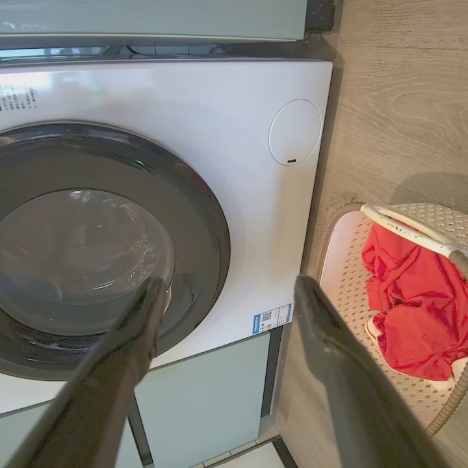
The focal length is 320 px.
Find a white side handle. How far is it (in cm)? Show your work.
Location: (385, 216)
Endpoints: (362, 205), (454, 251)
Apparent size = sqrt((454 - 362)**2 + (251 - 205)**2) = 103 px
Actual size ~ 10.3 cm
Distance = focal length * actual size / apparent size = 320 * 10.3 / 103 = 32.0 cm
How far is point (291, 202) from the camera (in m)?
0.64
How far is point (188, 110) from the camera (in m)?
0.49
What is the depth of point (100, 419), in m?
0.07
